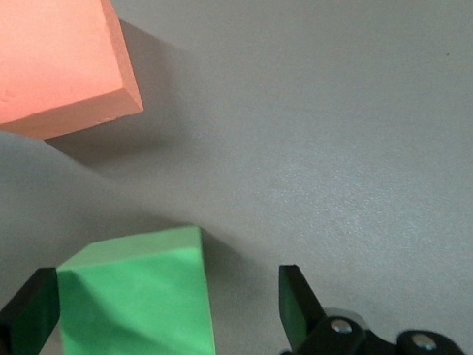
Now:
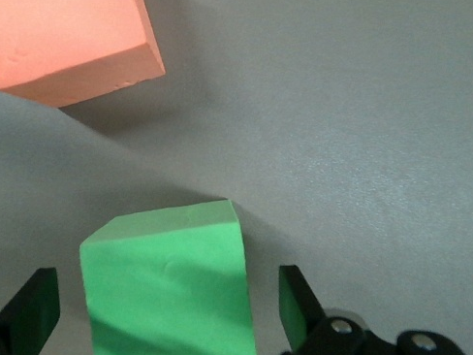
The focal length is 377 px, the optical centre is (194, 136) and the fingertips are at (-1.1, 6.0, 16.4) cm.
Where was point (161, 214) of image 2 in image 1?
[133, 240]
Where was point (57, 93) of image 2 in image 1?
[43, 128]
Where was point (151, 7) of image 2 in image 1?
[132, 50]
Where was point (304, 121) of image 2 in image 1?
[270, 156]
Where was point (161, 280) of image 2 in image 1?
[130, 297]
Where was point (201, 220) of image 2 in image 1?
[168, 246]
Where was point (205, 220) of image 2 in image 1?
[172, 246]
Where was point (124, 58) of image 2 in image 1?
[103, 100]
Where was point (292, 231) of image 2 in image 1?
[257, 257]
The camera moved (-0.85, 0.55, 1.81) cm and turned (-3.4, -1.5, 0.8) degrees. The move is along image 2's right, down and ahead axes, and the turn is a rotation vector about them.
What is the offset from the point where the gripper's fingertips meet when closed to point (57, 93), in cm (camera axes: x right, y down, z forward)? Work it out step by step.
Match in image 1: (43, 128)
Lens distortion: small
Corrected for the turn = (43, 128) rotated by (3.4, 1.5, -0.8) degrees = (54, 108)
Parallax in y = 108 - 93 = 15 px
Pixels from centre = 108 - 136 = -28 px
Depth = (focal length * move down - pixels from centre * move ahead) / parallax = (377 * 0.55 - (-28) * 1.81) / 15 = (207.35 - (-50.68)) / 15 = 258.03 / 15 = 17.2 cm
Right of the camera = (x - centre x) * depth / focal length = (57 - 194) * 17.2 / 377 = -6.3 cm
Down from the camera = (y - centre y) * depth / focal length = (93 - 136) * 17.2 / 377 = -2.0 cm
Offset = (right, down, depth) - fingertips = (-6.3, -2.0, 17.2) - (-1.1, 6.0, 16.4) = (-5.2, -8.0, 0.8) cm
Would the fingertips close on that exact spot? no
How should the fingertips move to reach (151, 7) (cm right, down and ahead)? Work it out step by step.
Match in image 1: (132, 50)
Lens distortion: small
Corrected for the turn = (132, 50) rotated by (3.4, 1.5, -0.8) degrees = (140, 27)
Parallax in y = 27 - 7 = 20 px
Pixels from centre = 27 - 136 = -109 px
Depth = (focal length * move down - pixels from centre * move ahead) / parallax = (377 * 0.55 - (-109) * 1.81) / 20 = (207.35 - (-197.29)) / 20 = 404.64 / 20 = 20.2 cm
Right of the camera = (x - centre x) * depth / focal length = (151 - 194) * 20.2 / 377 = -2.3 cm
Down from the camera = (y - centre y) * depth / focal length = (7 - 136) * 20.2 / 377 = -6.9 cm
Offset = (right, down, depth) - fingertips = (-2.3, -6.9, 20.2) - (-1.1, 6.0, 16.4) = (-1.2, -12.9, 3.8) cm
Would the fingertips close on that exact spot? no
